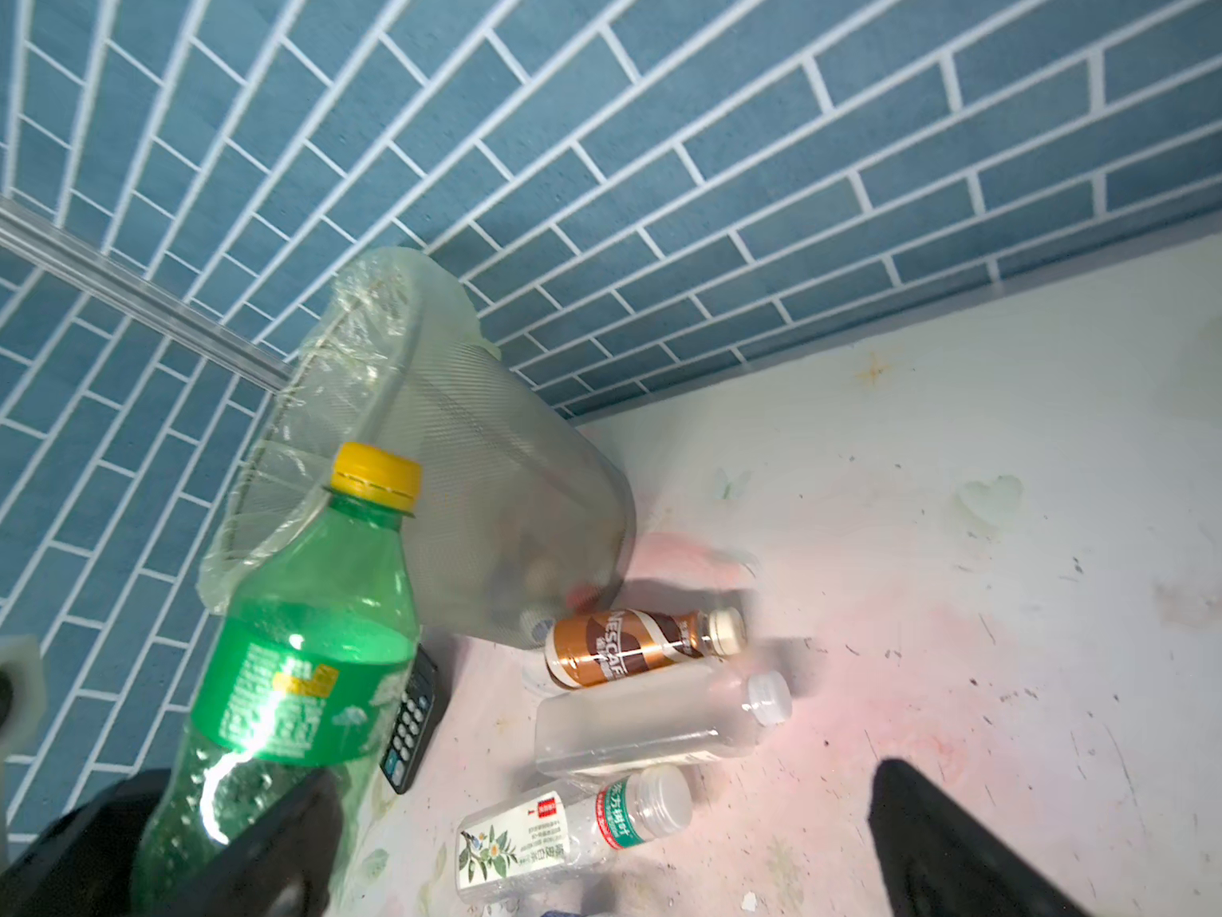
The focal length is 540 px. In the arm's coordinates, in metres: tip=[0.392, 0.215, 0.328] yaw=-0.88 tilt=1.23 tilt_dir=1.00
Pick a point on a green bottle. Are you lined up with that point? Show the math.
Green bottle: pixel (301, 692)
Going straight down, the gripper lands at: (967, 875)
Gap right in the image ≈ -0.107 m
Gap up in the image ≈ 0.035 m
Image right, in the arm's axes = (cos(yaw), sin(yaw)) = (cos(-0.88), sin(-0.88)) = (0.637, -0.771)
Image up, in the arm's axes = (-sin(yaw), cos(yaw)) = (0.771, 0.637)
Move = gap right · image right + gap up · image up = -0.107 · (0.637, -0.771) + 0.035 · (0.771, 0.637) = (-0.041, 0.105) m
New position = tip + move = (0.392, 0.215) + (-0.041, 0.105) = (0.351, 0.320) m
Length of the move = √((-0.041)² + 0.105²) = 0.113 m
Lined up (within 0.02 m)? 0.113 ≥ 0.02, so no
